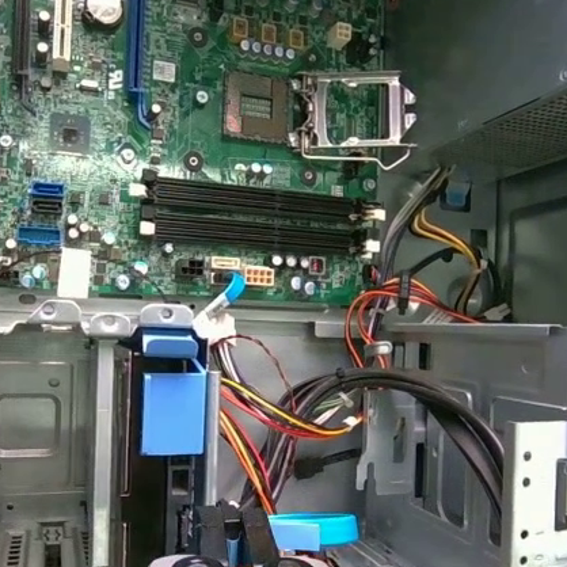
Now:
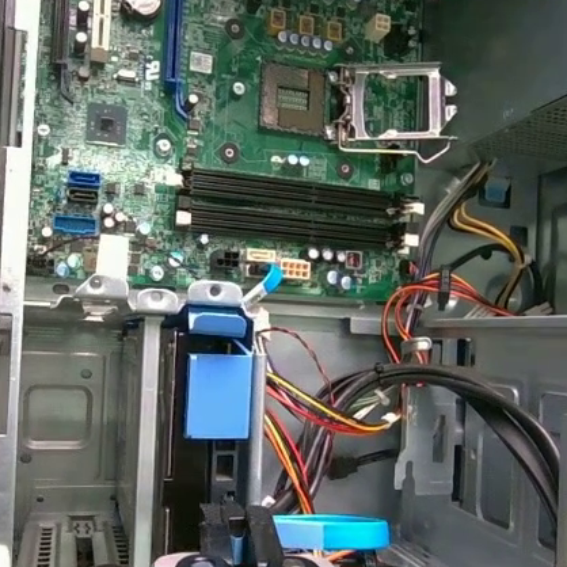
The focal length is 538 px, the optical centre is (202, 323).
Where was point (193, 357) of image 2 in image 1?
[147, 377]
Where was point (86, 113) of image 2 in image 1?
[49, 123]
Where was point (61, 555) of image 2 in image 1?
[30, 564]
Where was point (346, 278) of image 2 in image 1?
[310, 284]
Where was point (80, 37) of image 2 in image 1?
[42, 47]
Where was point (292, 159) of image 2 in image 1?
[255, 167]
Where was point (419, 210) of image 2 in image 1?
[381, 217]
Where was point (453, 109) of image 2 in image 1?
[412, 117]
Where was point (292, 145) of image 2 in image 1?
[256, 153]
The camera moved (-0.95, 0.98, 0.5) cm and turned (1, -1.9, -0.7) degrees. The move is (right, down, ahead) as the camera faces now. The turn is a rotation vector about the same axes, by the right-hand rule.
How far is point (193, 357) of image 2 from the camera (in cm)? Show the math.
Match in image 1: (147, 377)
Lens distortion: small
With the camera's turn undone = (147, 377) rotated by (-1, 1.9, 0.7) degrees = (164, 386)
Disparity in x = 164 - 193 = -29 px
Pixels from centre = 164 - 202 = -38 px
Depth = (focal length * move right - pixels from centre * move ahead) / disparity = (538 * (-0.95) - (-38) * 0.5) / (-29) = (-511.1 - (-19)) / (-29) = -492.1 / (-29) = 17.0 cm
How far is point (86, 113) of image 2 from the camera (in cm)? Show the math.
Match in image 1: (49, 123)
Lens distortion: small
With the camera's turn undone = (49, 123) rotated by (-1, 1.9, 0.7) degrees = (71, 134)
Disparity in y = 134 - 113 = 21 px
Pixels from centre = 134 - 323 = -189 px
Depth = (focal length * move down - pixels from centre * move ahead) / disparity = (538 * 0.98 - (-189) * 0.5) / 21 = (527.24 - (-94.5)) / 21 = 621.74 / 21 = 29.6 cm
